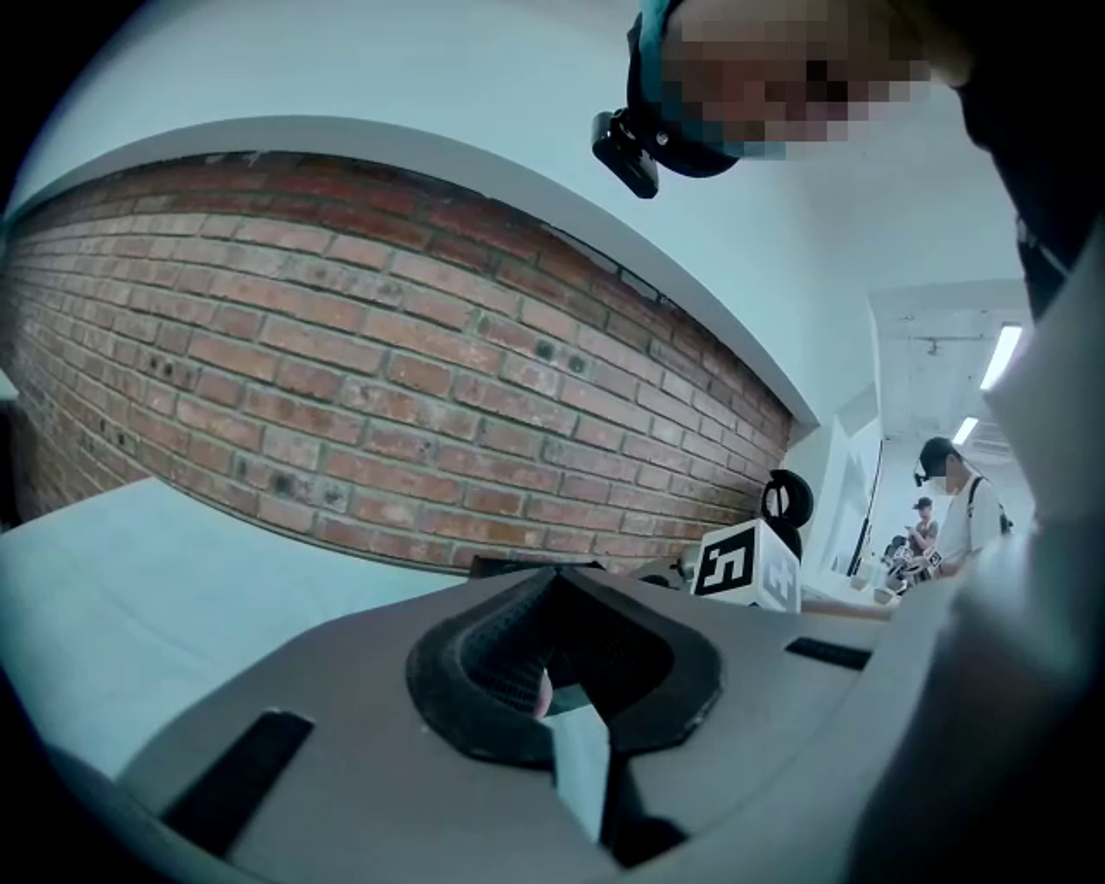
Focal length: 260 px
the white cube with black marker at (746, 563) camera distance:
14.0 cm
